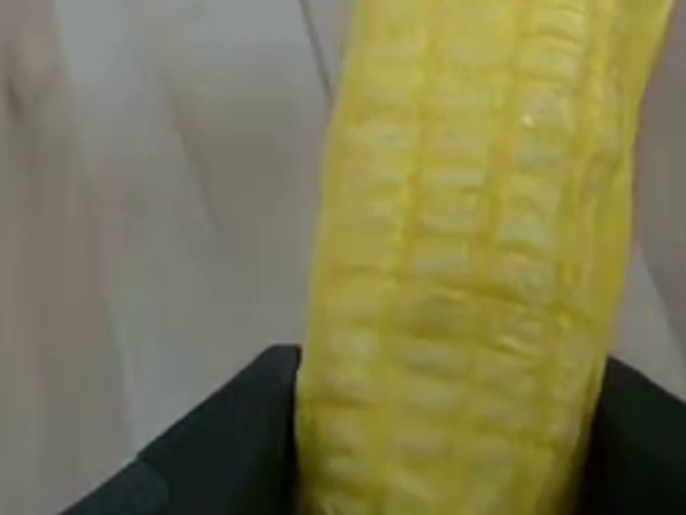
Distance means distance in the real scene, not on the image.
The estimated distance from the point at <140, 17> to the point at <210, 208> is 1.6 inches.
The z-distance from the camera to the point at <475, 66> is 3.3 inches.
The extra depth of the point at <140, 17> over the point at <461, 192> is 3.2 inches.
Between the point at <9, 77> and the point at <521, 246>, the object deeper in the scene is the point at <9, 77>.
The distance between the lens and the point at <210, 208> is 5.9 inches.
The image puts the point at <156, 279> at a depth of 5.7 inches.
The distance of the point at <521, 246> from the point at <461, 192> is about 0.3 inches.
